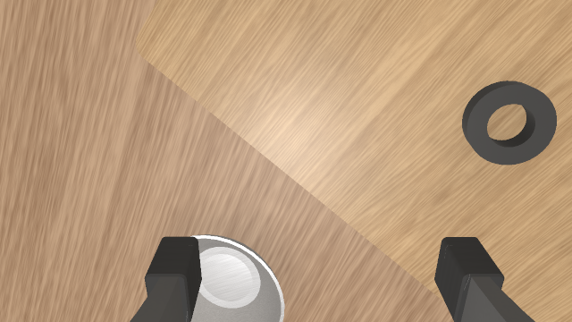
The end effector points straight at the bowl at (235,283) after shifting 58 millimetres to the left and 210 millimetres down.
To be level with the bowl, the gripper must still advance 232 millimetres.
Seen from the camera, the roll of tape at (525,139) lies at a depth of 311 millimetres.
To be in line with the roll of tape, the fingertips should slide 167 millimetres to the right.
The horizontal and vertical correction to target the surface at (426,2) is 94 millimetres to the right and 49 millimetres up.
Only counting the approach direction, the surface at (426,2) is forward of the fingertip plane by 232 millimetres.
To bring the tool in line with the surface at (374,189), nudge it right.
